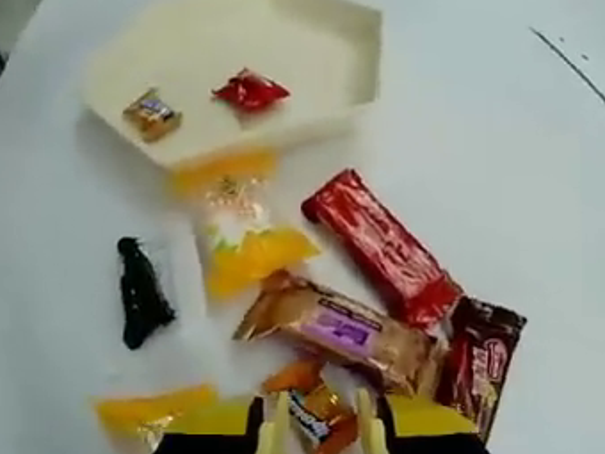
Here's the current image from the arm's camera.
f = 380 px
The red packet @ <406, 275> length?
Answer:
82 mm end to end.
